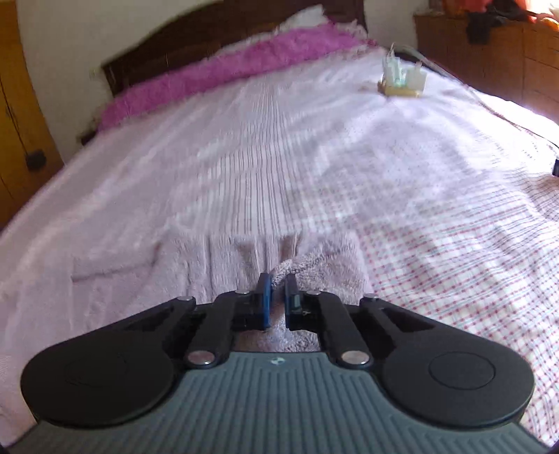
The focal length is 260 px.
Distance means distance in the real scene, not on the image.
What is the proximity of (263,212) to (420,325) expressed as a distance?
0.696ft

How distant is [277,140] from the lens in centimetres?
41.0

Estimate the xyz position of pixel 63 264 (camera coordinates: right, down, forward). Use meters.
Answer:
(-0.307, 0.060, 0.272)

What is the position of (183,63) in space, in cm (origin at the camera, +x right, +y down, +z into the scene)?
(-73.5, -121.1, 162.4)

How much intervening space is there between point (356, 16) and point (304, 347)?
2.292m

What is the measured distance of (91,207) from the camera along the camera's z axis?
15.48 inches

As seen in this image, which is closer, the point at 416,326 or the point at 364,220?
the point at 416,326

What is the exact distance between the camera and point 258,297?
0.104 meters

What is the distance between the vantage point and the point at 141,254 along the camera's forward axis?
25.6cm

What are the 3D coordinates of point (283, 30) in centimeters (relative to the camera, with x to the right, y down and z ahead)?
(2.4, -133.8, 147.3)

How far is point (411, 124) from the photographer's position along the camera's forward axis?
37.9 cm

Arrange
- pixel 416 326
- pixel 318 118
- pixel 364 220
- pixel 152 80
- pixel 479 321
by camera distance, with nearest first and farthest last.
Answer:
pixel 416 326 < pixel 479 321 < pixel 364 220 < pixel 318 118 < pixel 152 80

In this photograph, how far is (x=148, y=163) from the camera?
1.602 feet

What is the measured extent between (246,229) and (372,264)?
0.123 meters

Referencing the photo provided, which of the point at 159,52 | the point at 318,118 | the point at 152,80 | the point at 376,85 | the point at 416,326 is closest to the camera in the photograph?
the point at 416,326

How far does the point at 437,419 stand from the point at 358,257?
0.161 m

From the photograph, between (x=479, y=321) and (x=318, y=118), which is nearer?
(x=479, y=321)

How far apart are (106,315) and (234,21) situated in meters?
2.078

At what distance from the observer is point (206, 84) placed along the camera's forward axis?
1.228 m

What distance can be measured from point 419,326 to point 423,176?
23.9cm

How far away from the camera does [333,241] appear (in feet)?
0.684

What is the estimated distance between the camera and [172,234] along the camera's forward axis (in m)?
0.257

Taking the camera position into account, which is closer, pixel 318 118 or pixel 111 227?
pixel 111 227
